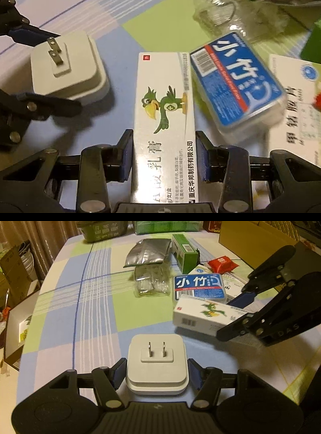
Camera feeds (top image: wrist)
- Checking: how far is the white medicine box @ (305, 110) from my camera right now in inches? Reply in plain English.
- As far as I can tell, the white medicine box @ (305, 110) is 7.0 inches from the camera.
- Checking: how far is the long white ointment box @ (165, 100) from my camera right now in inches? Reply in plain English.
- As far as I can tell, the long white ointment box @ (165, 100) is 5.7 inches from the camera.
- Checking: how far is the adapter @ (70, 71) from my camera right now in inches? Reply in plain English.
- As far as I can tell, the adapter @ (70, 71) is 7.1 inches from the camera.
